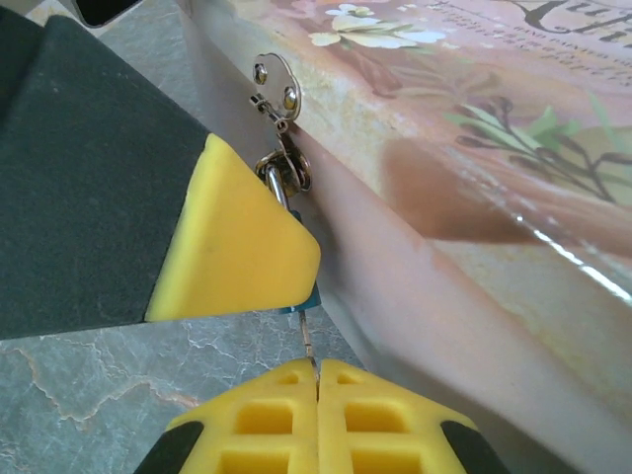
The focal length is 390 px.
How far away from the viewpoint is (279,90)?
0.286ft

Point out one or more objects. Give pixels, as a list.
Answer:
- key [305,333]

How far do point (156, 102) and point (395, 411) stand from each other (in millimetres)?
71

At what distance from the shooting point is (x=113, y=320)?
6.2 centimetres

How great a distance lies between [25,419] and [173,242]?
250 mm

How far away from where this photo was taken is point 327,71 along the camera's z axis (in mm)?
76

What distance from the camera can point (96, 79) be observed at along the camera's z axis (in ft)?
0.213

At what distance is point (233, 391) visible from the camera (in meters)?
0.075

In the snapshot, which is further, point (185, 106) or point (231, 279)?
point (185, 106)

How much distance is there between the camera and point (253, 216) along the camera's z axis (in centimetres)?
7.6

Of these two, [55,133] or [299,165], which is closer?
[55,133]

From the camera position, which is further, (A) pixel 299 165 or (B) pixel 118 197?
(A) pixel 299 165

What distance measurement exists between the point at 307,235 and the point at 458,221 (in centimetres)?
3.8

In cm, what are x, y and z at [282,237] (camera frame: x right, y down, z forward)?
(-0.8, 0.1, 8.3)

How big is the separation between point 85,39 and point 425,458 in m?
0.088

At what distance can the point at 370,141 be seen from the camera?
0.232ft

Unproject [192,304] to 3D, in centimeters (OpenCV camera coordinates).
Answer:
(-2.2, 1.2, 6.8)

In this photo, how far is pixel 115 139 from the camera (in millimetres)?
65
